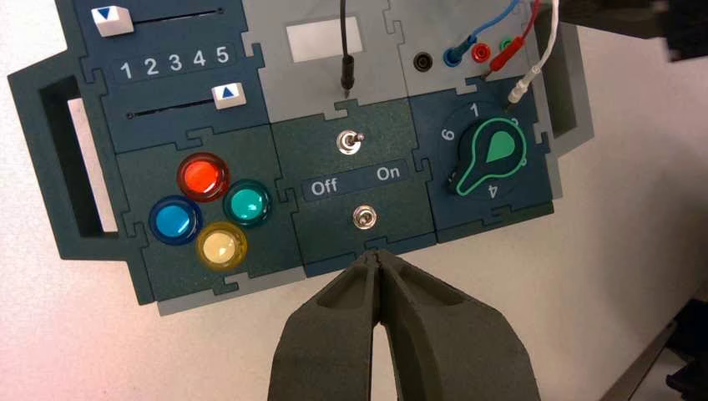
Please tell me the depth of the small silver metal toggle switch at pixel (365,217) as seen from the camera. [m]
0.259 metres
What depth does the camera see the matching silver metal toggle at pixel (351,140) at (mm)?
254 millimetres
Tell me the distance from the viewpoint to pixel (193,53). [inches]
9.2 inches
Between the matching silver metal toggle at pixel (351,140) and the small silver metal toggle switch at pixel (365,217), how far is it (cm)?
5.5 centimetres
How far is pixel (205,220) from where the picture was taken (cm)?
24.1 centimetres
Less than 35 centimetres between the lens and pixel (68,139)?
yes
